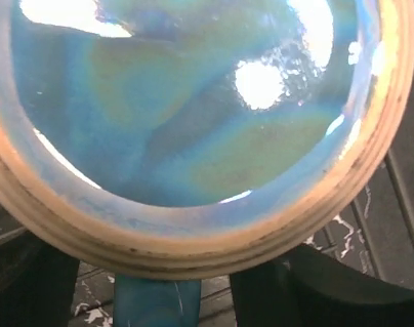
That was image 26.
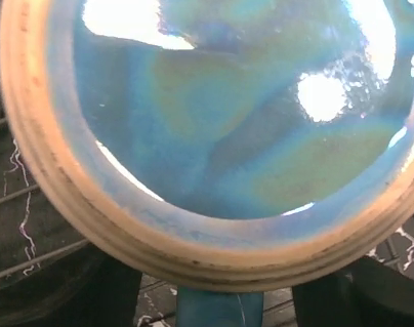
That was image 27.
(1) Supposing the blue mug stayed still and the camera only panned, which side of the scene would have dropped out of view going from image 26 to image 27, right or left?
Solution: right
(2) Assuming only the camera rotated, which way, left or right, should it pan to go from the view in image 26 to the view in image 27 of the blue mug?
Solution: left
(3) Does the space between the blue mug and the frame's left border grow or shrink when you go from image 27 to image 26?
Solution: shrink
